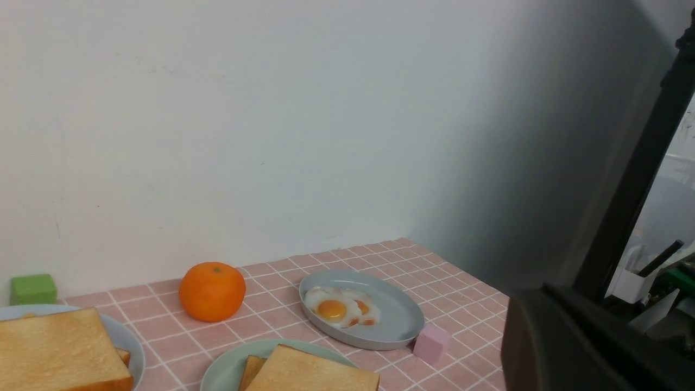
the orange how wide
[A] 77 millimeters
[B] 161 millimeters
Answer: A
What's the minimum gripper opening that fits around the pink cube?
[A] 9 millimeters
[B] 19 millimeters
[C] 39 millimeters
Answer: C
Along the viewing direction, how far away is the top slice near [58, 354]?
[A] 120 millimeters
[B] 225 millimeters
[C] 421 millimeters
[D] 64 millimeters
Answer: C
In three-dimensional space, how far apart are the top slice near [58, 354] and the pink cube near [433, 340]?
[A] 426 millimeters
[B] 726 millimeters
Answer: A
